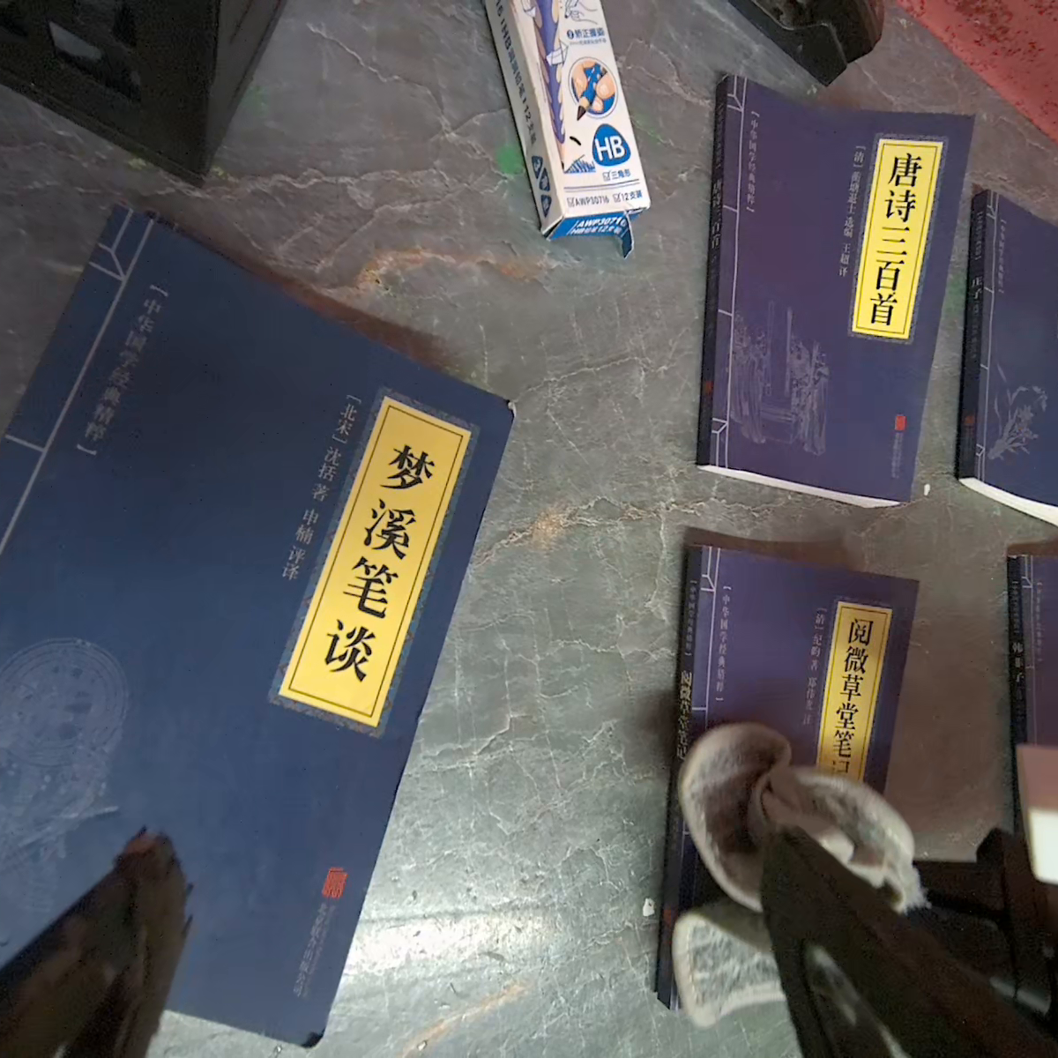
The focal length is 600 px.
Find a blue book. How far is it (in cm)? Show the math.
Position in the image: (1047, 317)
Edge pixels: (1046, 221), (1046, 520)
Size in pixels = 520 - 221 = 299 px
Physical size ≈ 19.1 cm
Distance from the camera = focal length × physical size / size in pixels = 600 × 19.1 / 299 = 38.3 cm
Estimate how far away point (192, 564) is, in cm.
16.9
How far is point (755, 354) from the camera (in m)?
0.29
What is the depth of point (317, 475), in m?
0.18
